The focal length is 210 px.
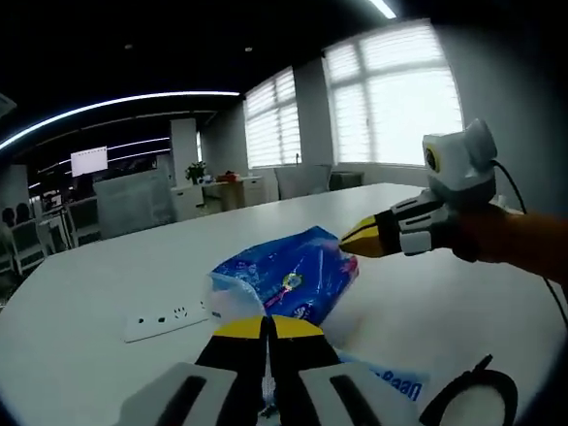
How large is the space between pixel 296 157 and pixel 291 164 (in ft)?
0.776

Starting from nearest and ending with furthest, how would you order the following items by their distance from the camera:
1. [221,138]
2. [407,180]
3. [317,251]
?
[317,251] < [407,180] < [221,138]

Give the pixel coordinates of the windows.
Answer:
(393, 110)

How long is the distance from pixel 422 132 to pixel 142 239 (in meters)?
2.427

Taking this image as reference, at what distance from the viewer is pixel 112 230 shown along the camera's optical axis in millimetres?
809

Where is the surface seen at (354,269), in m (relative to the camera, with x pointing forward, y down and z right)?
(0.200, 0.058, 0.074)

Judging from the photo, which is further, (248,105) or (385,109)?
(248,105)

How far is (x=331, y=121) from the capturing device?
256.0cm

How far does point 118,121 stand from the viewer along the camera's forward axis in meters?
3.413

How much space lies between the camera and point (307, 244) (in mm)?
189

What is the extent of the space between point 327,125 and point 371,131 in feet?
2.215

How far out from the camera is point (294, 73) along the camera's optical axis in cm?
284.8

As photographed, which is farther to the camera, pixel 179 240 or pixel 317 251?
pixel 179 240

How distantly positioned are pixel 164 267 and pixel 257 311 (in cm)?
35.3

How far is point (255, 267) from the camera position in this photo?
147 millimetres

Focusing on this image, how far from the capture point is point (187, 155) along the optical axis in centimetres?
520.0

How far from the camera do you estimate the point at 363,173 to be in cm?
236.9

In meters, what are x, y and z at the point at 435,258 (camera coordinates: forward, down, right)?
(0.328, 0.089, 0.312)
